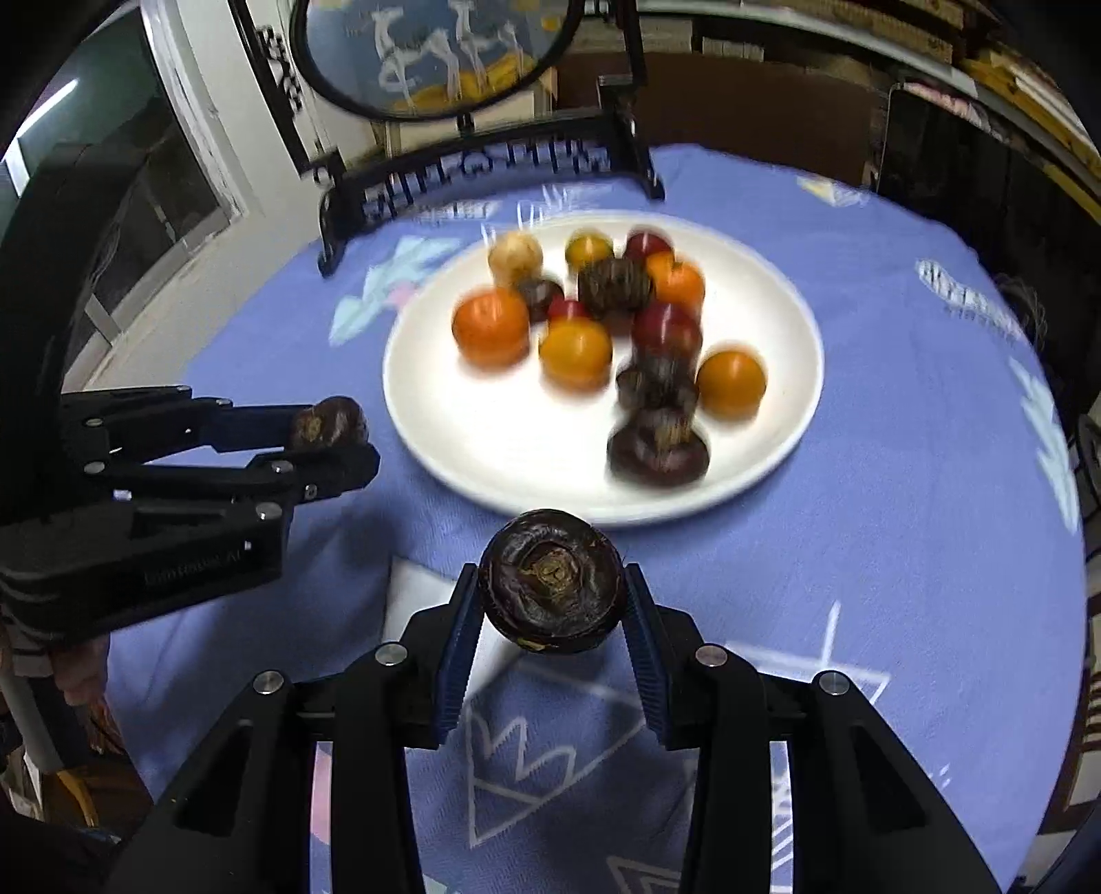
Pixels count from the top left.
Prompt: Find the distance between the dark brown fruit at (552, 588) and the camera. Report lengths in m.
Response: 0.105m

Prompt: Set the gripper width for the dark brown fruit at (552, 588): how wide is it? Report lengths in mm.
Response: 41mm

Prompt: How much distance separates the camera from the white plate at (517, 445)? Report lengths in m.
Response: 0.218m

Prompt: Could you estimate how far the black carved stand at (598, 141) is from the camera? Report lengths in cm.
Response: 37.2cm

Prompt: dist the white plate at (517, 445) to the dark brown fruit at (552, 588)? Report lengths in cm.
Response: 12.2cm

